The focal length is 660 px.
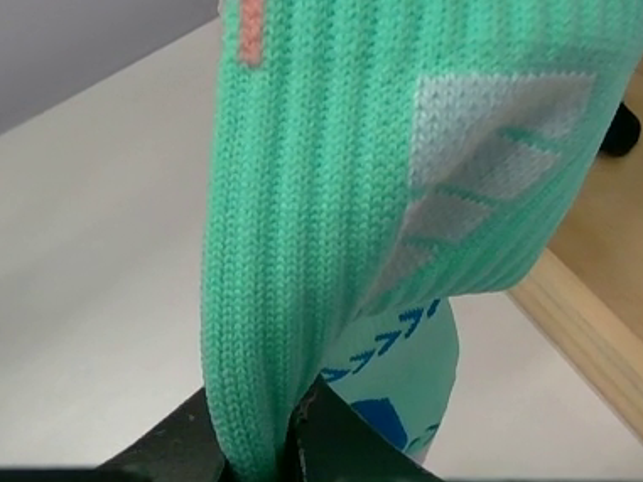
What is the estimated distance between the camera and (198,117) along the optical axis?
620mm

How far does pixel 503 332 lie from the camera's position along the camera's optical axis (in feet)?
1.407

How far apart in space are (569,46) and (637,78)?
0.538 m

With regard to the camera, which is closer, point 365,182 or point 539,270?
point 365,182

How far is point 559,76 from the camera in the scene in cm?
8.5

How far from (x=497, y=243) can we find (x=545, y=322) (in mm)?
327

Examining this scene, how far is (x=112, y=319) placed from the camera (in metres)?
0.481

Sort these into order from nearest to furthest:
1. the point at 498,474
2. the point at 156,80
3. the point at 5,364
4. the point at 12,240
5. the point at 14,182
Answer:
the point at 498,474, the point at 5,364, the point at 12,240, the point at 14,182, the point at 156,80

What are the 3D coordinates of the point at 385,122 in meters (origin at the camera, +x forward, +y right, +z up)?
(0.075, 0.007, 0.013)

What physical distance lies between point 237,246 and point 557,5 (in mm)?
47

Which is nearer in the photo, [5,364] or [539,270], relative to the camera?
[539,270]

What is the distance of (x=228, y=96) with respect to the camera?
2.84 inches

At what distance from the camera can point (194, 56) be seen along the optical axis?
0.688 meters

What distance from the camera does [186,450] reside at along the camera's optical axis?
0.273ft

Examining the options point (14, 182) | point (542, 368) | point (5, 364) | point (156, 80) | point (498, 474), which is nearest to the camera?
point (498, 474)

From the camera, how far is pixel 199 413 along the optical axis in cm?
9.7

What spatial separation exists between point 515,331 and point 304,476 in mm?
377

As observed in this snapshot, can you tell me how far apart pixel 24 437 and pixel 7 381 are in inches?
1.99

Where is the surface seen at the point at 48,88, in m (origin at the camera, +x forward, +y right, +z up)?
(0.733, -0.309, 0.173)

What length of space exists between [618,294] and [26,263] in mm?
445

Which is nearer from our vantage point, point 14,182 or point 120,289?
point 120,289

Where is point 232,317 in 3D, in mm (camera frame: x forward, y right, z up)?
(78, -11, -9)

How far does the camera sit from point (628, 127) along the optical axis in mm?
510
